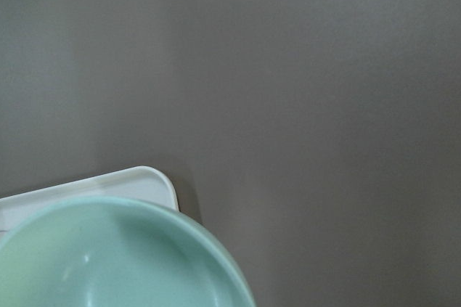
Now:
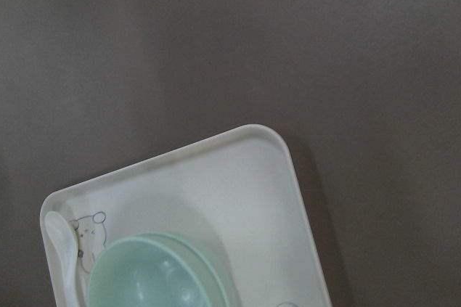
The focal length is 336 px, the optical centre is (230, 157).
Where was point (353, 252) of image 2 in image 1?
hidden
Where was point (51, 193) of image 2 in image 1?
out of view
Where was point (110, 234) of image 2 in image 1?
hidden
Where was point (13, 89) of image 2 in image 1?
out of view
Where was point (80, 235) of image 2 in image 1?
hidden
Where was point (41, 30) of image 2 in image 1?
out of view
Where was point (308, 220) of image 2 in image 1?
hidden
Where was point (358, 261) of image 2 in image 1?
hidden
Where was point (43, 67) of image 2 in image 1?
out of view
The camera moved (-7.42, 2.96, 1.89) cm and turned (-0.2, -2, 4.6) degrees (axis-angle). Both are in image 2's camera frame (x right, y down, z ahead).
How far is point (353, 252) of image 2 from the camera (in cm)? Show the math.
Same point in image 1: hidden, so can't triangulate
Depth by eye ~ 27.1 cm
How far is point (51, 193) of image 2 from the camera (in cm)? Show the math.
Same point in image 1: out of view, so can't triangulate
Depth by eye ~ 38.7 cm
